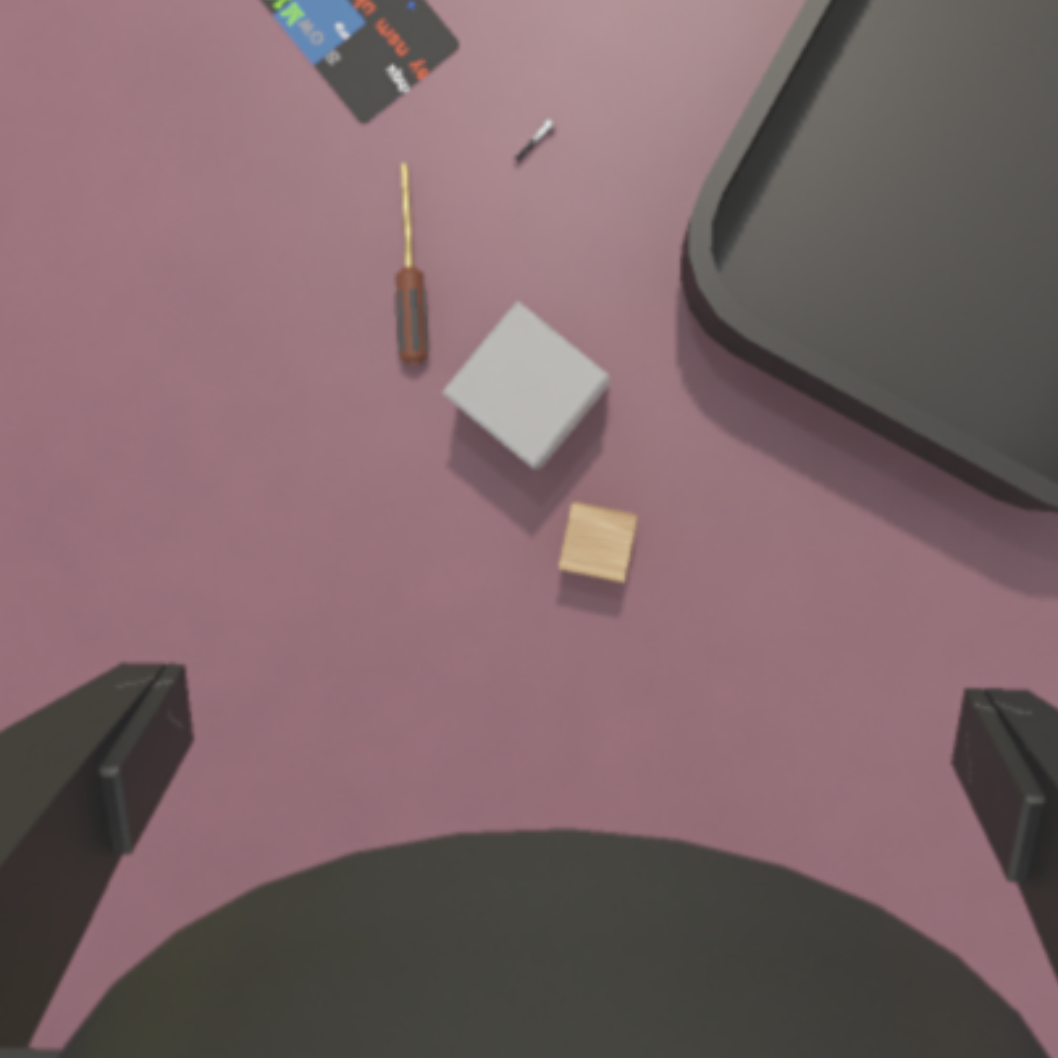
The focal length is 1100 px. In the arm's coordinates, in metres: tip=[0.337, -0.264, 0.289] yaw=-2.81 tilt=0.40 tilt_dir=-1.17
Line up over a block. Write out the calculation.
Block: at (597, 542)
Spot straight below the gripper: (599, 546)
Offset right in the image ≈ -0.002 m
Offset up in the image ≈ 0.002 m
Image right, in the arm's axes = (cos(yaw), sin(yaw)) = (cos(-2.81), sin(-2.81)) = (-0.946, -0.326)
Image up, in the arm's axes = (-sin(yaw), cos(yaw)) = (0.326, -0.946)
Move = offset right × image right + offset up × image up = -0.002 × (-0.946, -0.326) + 0.002 × (0.326, -0.946) = (0.003, -0.001) m
Goal = tip + move = (0.337, -0.264) + (0.003, -0.001) = (0.340, -0.265) m
Length of the move = √(0.003² + (-0.001)²) = 0.003 m
Already lined up (within 0.02 m)? 0.003 < 0.02, so yes
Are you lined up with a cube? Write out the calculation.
Cube: at (526, 387)
Spot straight below the gripper: (599, 546)
Offset right in the image ≈ -0.029 m
Offset up in the image ≈ 0.060 m
Image right, in the arm's axes = (cos(yaw), sin(yaw)) = (cos(-2.81), sin(-2.81)) = (-0.946, -0.326)
Image up, in the arm's axes = (-sin(yaw), cos(yaw)) = (0.326, -0.946)
Move = offset right × image right + offset up × image up = -0.029 × (-0.946, -0.326) + 0.060 × (0.326, -0.946) = (0.047, -0.047) m
Goal = tip + move = (0.337, -0.264) + (0.047, -0.047) = (0.384, -0.311) m
Length of the move = √(0.047² + (-0.047)²) = 0.066 m
Lined up (within 0.02 m)? 0.066 ≥ 0.02, so no
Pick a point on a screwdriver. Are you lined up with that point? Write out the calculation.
Screwdriver: at (410, 292)
Spot straight below the gripper: (599, 546)
Offset right in the image ≈ -0.080 m
Offset up in the image ≈ 0.099 m
Image right, in the arm's axes = (cos(yaw), sin(yaw)) = (cos(-2.81), sin(-2.81)) = (-0.946, -0.326)
Image up, in the arm's axes = (-sin(yaw), cos(yaw)) = (0.326, -0.946)
Move = offset right × image right + offset up × image up = -0.080 × (-0.946, -0.326) + 0.099 × (0.326, -0.946) = (0.108, -0.068) m
Goal = tip + move = (0.337, -0.264) + (0.108, -0.068) = (0.445, -0.332) m
Length of the move = √(0.108² + (-0.068)²) = 0.128 m
Lined up (within 0.02 m)? 0.128 ≥ 0.02, so no
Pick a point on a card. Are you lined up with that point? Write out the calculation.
Card: at (350, 9)
Spot straight below the gripper: (599, 546)
Offset right in the image ≈ -0.111 m
Offset up in the image ≈ 0.221 m
Image right, in the arm's axes = (cos(yaw), sin(yaw)) = (cos(-2.81), sin(-2.81)) = (-0.946, -0.326)
Image up, in the arm's axes = (-sin(yaw), cos(yaw)) = (0.326, -0.946)
Move = offset right × image right + offset up × image up = -0.111 × (-0.946, -0.326) + 0.221 × (0.326, -0.946) = (0.177, -0.173) m
Goal = tip + move = (0.337, -0.264) + (0.177, -0.173) = (0.514, -0.437) m
Length of the move = √(0.177² + (-0.173)²) = 0.248 m
Lined up (within 0.02 m)? 0.248 ≥ 0.02, so no
